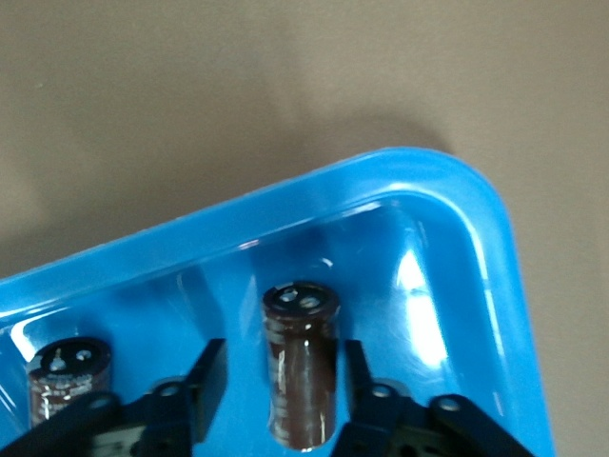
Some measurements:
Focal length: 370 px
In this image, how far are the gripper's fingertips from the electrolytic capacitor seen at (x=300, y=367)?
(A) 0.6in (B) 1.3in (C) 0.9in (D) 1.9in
(B) 1.3in

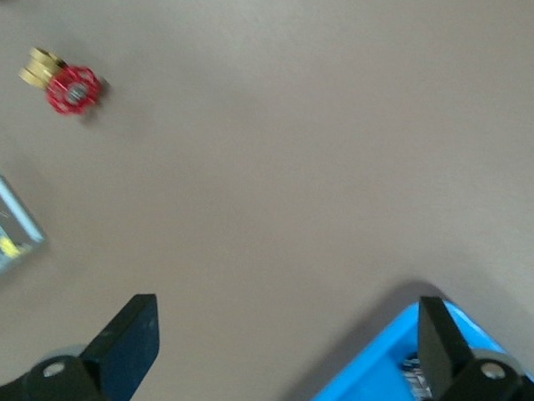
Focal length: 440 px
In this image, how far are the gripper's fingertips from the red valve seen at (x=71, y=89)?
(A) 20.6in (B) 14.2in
(B) 14.2in

